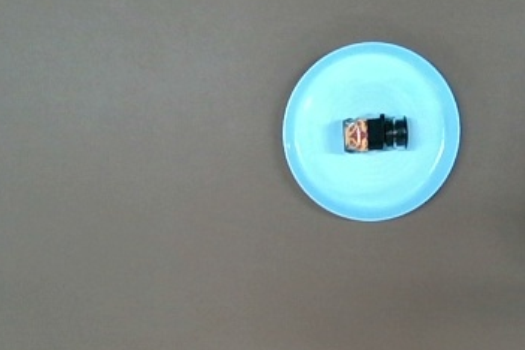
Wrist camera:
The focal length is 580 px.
<question>Give me the width of the blue plate, please. (in centimetres) Just the number.</question>
<answer>18.6</answer>
<question>How far away does the blue plate sit from the point where this was shot (centimetres)? Just the number.</question>
<answer>62.9</answer>
